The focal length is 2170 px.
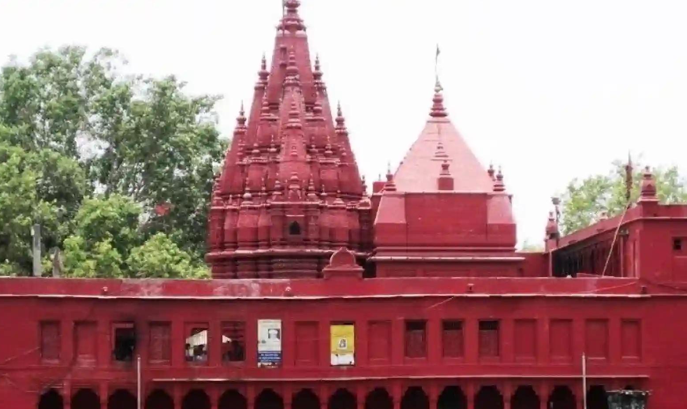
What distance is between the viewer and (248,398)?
58.3 m

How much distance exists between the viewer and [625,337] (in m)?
58.8

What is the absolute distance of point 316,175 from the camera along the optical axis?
6463cm

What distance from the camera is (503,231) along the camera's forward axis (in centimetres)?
6230

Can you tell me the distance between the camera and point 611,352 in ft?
192

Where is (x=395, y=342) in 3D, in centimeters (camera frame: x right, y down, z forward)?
(140, 371, 5842)

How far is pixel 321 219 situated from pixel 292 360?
250 inches

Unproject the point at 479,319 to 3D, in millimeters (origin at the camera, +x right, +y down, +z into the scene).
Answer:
(3671, 3118, 58634)

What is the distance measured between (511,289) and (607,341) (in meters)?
2.99

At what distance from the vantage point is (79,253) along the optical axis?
78195mm

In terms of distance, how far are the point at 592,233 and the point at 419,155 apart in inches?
232

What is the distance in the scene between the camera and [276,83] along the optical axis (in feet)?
221

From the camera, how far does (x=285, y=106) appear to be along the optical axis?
65.6m

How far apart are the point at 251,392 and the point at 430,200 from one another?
820 cm

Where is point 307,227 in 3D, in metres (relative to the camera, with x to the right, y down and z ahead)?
(-1.05, 0.68, 62.87)

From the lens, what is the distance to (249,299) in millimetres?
58273

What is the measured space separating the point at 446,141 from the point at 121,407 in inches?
496

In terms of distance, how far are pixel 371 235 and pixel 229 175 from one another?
16.2 ft
